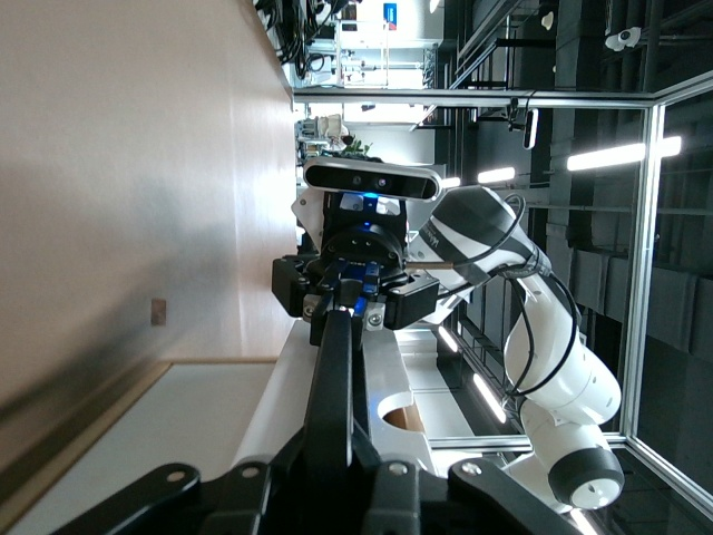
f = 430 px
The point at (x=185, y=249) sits 443 millimeters from the camera.
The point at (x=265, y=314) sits 882 millimeters from the camera.
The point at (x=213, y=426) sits 275 millimeters from the camera.
